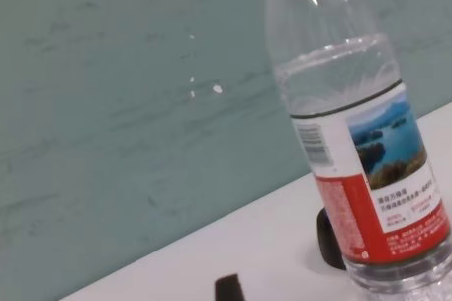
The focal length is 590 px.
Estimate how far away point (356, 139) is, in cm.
30.4
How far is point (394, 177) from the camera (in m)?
0.307
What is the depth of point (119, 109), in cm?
56.8
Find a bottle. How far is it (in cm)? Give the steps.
Location: (335, 68)
Edge pixels: (295, 131), (405, 90)
Size in pixels = sqrt((405 - 295)^2 + (131 - 90)^2) = 117 px
True size ≈ 6.0 cm
Distance = focal length * true size / size in pixels = 590 * 6.0 / 117 = 30.3 cm
